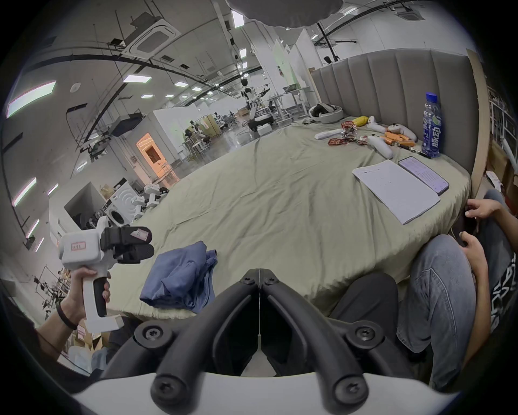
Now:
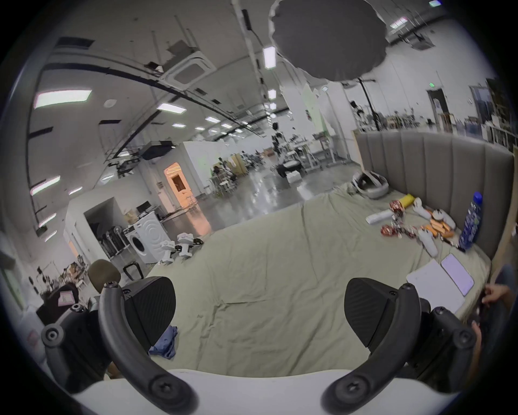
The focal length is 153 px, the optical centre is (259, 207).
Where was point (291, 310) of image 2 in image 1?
[228, 214]
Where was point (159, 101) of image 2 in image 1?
[124, 74]
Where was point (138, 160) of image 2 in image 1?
[109, 139]
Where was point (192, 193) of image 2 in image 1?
[167, 161]
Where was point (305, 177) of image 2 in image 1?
[276, 129]
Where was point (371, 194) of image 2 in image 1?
[324, 118]
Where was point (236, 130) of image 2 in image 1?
[208, 92]
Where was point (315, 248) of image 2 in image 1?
[261, 165]
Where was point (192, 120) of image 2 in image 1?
[160, 88]
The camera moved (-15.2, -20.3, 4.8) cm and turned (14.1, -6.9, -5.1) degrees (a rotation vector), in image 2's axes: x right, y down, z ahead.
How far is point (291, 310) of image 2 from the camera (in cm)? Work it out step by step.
Same point in image 1: (228, 214)
Lens distortion: too large to triangulate
Depth by eye: about 42.4 cm
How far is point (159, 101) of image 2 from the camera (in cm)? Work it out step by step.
Same point in image 1: (124, 74)
Lens distortion: too large to triangulate
Depth by eye: about 397.0 cm
